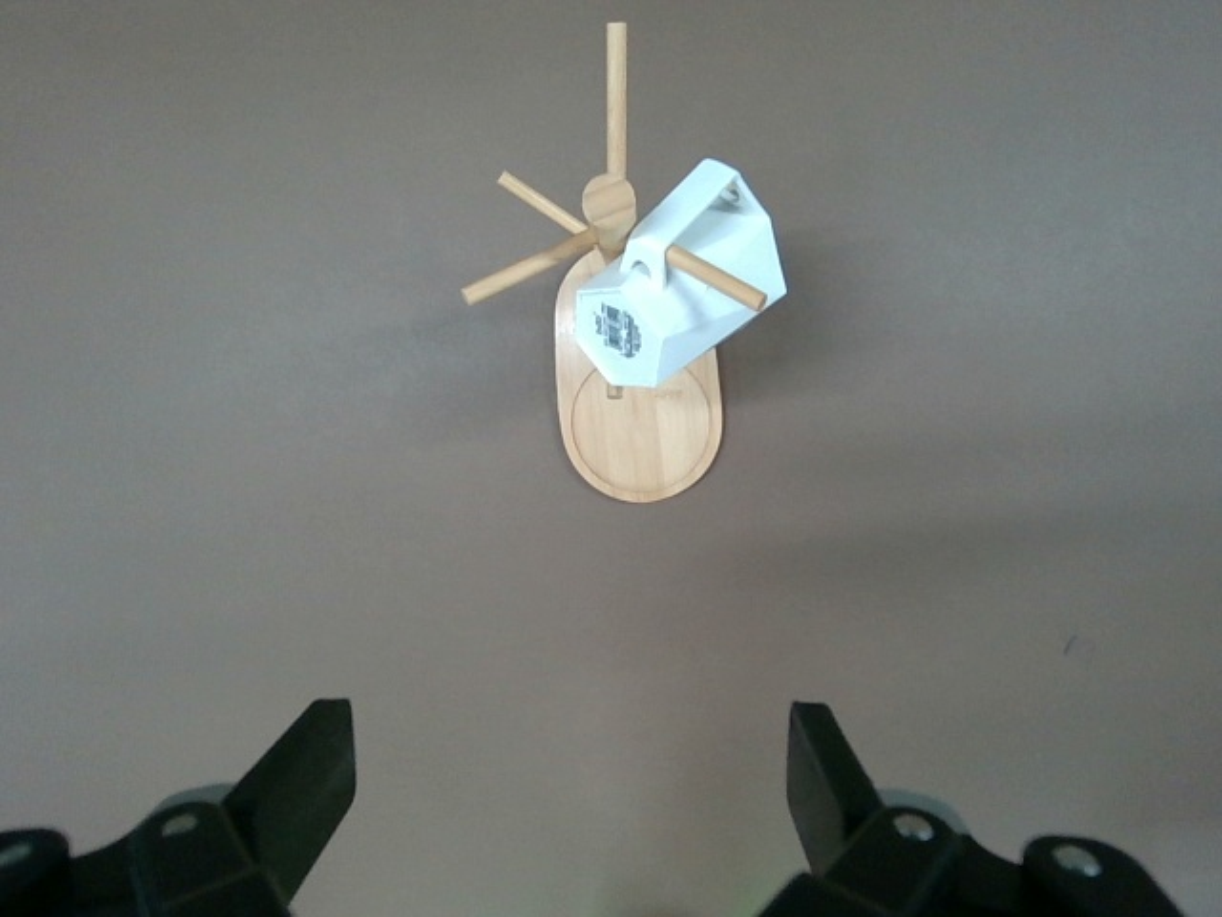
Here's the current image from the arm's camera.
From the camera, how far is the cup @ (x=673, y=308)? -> about 37.3 cm
